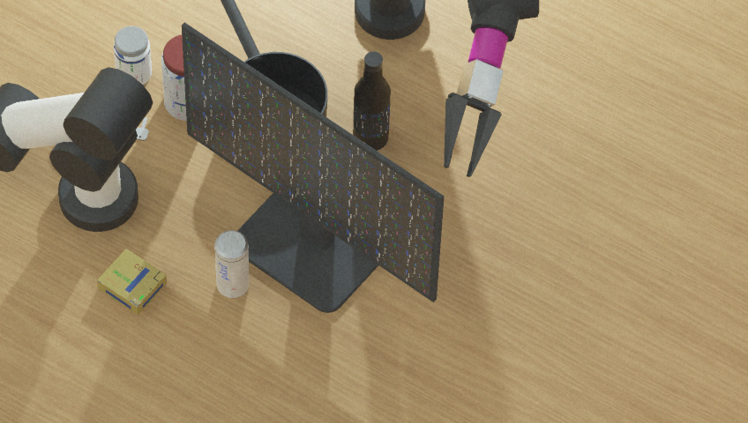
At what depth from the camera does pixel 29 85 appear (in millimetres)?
5455

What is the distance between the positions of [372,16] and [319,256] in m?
0.469

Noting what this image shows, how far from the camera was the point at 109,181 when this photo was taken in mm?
5240

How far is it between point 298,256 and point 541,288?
0.399 m

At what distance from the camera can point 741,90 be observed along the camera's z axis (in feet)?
17.976

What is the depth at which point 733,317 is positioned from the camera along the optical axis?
5.248 metres

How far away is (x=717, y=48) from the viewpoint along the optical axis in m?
5.523

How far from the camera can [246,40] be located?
539.1cm

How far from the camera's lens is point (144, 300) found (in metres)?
5.215

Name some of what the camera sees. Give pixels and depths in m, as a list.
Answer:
- can (232, 263): 5.150 m
- box (131, 281): 5.228 m

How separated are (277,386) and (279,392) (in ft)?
0.038

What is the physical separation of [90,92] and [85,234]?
333 millimetres

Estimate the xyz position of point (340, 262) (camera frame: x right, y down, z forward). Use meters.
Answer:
(-0.055, 0.083, 5.276)

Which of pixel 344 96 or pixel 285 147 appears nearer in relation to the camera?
pixel 285 147

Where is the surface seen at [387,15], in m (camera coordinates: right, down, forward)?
(0.023, -0.334, 5.497)

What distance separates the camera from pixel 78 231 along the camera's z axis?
530.8cm

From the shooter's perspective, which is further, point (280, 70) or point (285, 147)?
point (280, 70)
